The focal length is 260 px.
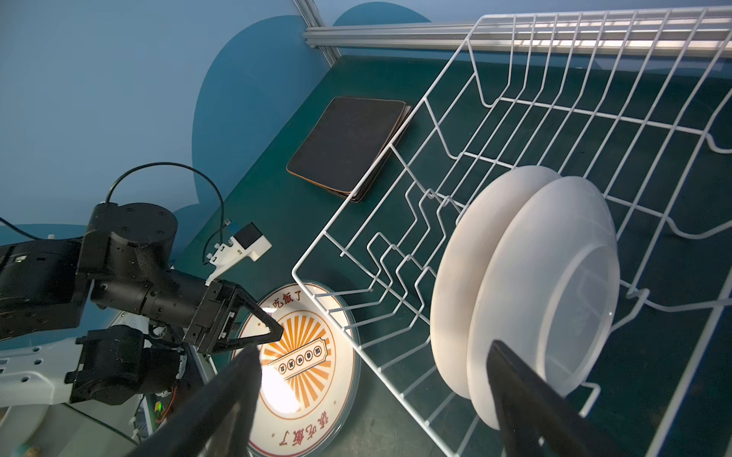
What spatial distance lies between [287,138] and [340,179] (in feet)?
1.007

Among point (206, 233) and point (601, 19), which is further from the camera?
point (206, 233)

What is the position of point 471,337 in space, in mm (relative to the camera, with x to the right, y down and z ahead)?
(66, 77, 163)

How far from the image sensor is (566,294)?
0.549 ft

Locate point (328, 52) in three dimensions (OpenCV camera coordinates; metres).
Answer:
(-0.118, -0.440, 0.768)

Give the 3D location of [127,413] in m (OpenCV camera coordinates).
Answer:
(-0.445, 0.354, 0.475)

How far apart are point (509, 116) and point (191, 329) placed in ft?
1.672

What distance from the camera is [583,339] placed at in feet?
0.639

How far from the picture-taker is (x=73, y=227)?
540mm

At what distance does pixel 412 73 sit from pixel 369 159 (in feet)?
0.846

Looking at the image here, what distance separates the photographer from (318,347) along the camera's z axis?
368 mm

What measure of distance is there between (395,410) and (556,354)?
20.9 cm

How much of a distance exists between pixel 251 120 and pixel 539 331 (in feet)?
2.497

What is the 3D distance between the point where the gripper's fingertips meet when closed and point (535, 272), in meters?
0.126

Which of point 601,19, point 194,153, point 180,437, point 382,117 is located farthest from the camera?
point 194,153

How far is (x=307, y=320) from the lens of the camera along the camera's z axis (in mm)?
391

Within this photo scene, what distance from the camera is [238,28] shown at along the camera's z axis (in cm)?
62.1

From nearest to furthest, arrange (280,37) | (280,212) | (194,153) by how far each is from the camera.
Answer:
(280,212) < (194,153) < (280,37)

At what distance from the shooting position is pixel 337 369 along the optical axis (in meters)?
0.342

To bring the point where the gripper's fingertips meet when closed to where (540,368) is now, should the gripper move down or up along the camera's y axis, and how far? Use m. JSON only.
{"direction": "down", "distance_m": 0.046}

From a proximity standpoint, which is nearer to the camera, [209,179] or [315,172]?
[315,172]

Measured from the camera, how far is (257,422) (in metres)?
0.348

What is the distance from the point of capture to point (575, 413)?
63mm

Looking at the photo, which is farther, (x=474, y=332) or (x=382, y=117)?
(x=382, y=117)

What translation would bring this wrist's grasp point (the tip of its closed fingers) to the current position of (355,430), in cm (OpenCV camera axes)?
(-1.4, 20.4, 22.0)

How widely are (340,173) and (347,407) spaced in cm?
32.8

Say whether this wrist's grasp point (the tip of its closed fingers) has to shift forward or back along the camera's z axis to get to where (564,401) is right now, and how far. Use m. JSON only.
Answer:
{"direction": "back", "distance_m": 0.029}
